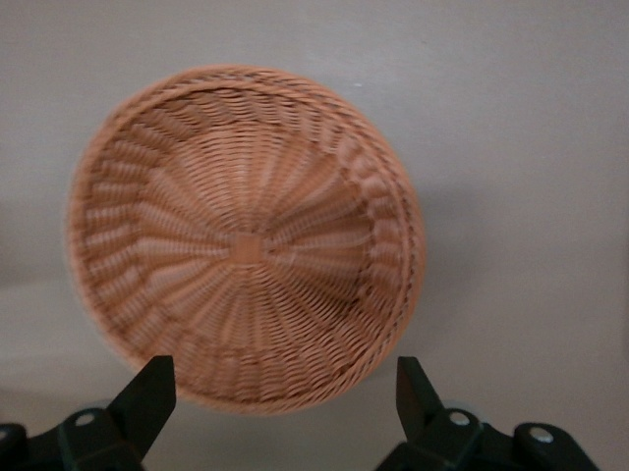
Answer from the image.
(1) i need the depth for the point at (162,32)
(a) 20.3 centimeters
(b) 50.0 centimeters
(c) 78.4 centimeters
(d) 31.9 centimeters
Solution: d
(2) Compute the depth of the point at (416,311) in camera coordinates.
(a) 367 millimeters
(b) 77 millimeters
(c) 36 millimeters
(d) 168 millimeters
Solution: a
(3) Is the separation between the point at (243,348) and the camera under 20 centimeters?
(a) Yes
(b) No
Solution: b
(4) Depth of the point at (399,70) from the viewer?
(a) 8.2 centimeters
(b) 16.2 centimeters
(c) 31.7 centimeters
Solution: c
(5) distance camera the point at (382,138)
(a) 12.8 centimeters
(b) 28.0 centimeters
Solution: b
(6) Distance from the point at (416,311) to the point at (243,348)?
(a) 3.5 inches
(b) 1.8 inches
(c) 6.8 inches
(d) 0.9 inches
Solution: c
